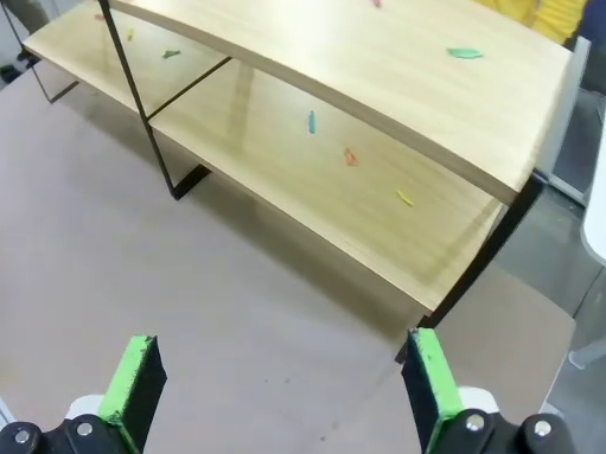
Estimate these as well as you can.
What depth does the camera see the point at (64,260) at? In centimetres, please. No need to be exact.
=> ~57 cm.
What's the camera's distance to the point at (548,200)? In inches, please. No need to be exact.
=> ~62 in.
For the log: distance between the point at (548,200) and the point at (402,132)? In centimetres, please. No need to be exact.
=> ~164 cm.
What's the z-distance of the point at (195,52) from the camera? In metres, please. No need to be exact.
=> ~0.57 m.
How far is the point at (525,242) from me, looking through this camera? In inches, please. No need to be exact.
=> ~58 in.
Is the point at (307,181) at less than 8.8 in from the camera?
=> No.
